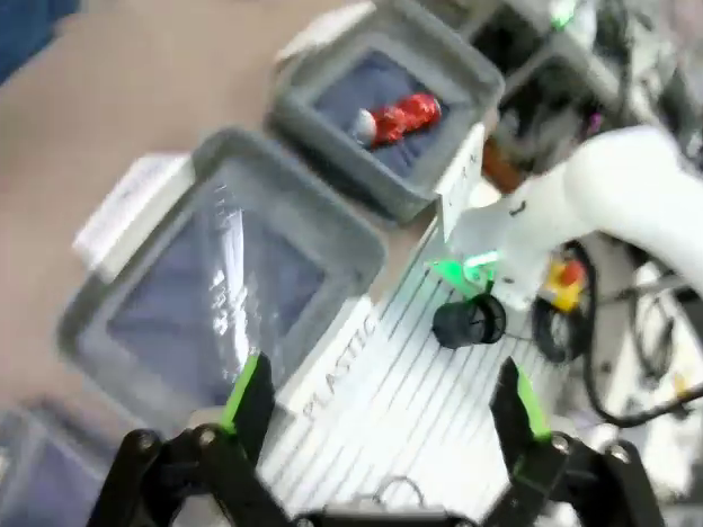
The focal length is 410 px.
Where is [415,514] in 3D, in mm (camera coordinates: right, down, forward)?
(14, 53, 75)

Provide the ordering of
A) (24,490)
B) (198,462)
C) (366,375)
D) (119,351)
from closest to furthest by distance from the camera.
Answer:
(198,462), (24,490), (119,351), (366,375)

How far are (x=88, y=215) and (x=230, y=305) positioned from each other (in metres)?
0.213

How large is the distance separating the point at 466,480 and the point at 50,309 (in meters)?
0.618

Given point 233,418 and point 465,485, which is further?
point 465,485

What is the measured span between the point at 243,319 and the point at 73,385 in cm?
21.0

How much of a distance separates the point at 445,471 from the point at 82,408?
49.5cm

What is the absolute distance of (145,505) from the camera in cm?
7.7

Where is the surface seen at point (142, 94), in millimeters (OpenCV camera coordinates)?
(-311, -256, 522)

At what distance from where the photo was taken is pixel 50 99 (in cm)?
44.5

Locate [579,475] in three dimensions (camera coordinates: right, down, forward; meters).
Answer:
(0.062, 0.056, 0.087)

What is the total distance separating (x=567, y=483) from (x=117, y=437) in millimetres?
417

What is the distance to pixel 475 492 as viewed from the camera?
548mm

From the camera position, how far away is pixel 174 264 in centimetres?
44.3

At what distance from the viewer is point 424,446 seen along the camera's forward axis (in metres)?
0.549

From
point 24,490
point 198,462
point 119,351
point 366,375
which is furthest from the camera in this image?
point 366,375

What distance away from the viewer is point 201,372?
0.415m

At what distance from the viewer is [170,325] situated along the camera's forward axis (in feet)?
1.377

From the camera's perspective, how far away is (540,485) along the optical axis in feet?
0.259

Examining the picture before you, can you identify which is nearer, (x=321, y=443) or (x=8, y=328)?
(x=8, y=328)

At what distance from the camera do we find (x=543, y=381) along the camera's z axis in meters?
0.666

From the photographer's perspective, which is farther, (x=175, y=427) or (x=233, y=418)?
(x=175, y=427)

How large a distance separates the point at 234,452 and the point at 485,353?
619 mm
